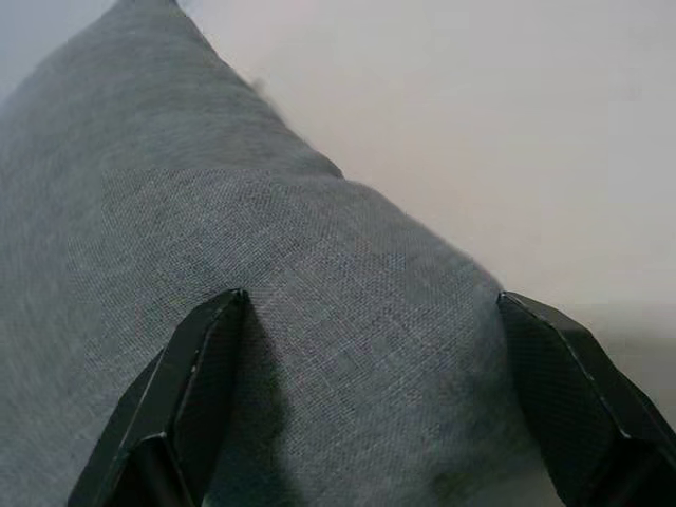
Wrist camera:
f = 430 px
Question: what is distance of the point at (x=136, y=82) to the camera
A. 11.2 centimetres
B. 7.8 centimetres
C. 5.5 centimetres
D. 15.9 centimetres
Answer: D

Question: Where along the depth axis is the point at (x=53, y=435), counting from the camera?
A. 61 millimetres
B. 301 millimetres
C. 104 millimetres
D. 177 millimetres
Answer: C

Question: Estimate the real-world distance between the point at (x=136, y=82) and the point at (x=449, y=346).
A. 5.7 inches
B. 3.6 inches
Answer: A

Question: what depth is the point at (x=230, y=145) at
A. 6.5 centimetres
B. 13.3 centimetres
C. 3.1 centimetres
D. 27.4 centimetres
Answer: B

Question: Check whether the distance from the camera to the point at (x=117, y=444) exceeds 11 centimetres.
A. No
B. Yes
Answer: A

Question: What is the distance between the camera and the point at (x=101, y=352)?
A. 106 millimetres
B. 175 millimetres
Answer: A

